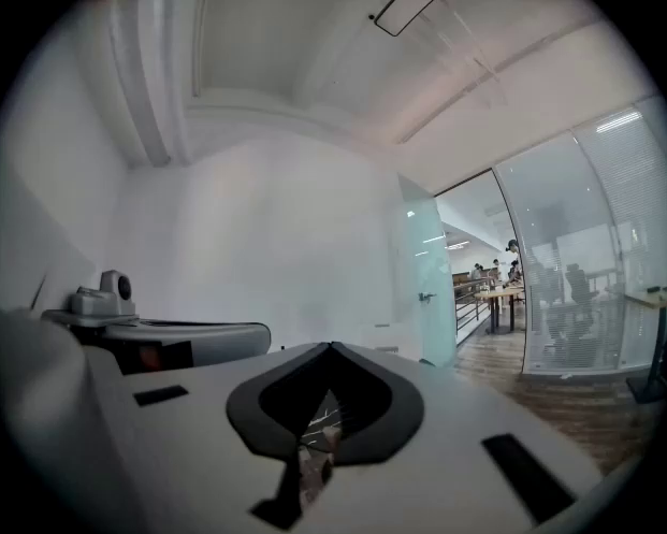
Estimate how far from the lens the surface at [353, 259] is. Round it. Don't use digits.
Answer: One hundred twenty-six centimetres.
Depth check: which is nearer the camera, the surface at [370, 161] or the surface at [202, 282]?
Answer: The surface at [202, 282].
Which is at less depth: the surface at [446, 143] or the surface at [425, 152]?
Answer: The surface at [446, 143].
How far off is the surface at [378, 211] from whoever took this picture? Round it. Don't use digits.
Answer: One hundred forty-nine centimetres.
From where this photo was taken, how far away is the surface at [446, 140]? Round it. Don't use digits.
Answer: One hundred sixty-three centimetres.
